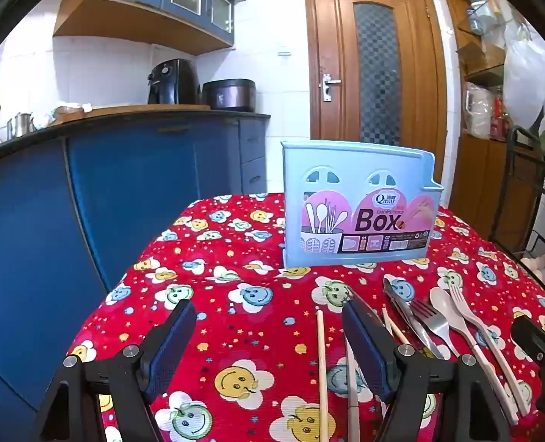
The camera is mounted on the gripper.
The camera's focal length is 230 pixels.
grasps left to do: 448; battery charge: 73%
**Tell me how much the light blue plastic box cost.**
Can't tell from the photo.

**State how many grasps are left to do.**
There are 448 grasps left to do.

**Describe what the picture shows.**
A kitchen with blue cabinets and a wooden door, where a light blue plastic box and several utensils lie on a table with a red cloth patterned with smiling flowers, and dark gripper fingers reach in from the bottom.

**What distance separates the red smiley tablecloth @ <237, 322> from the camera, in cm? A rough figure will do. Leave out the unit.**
18

